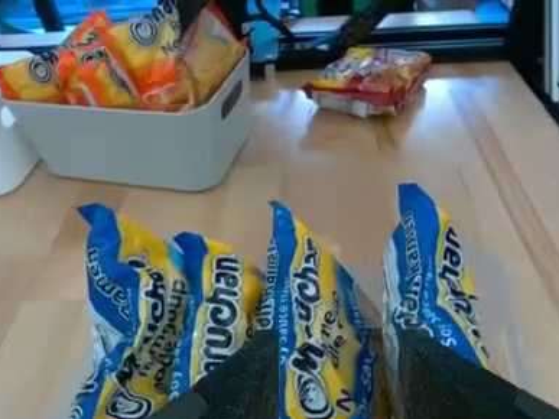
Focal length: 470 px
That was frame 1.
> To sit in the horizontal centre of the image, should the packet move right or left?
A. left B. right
B. right
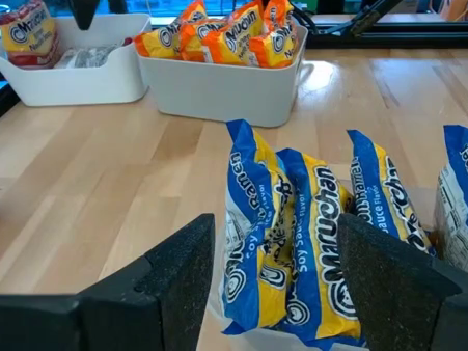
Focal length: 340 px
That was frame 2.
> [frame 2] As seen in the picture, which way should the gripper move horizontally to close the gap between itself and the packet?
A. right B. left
A. right
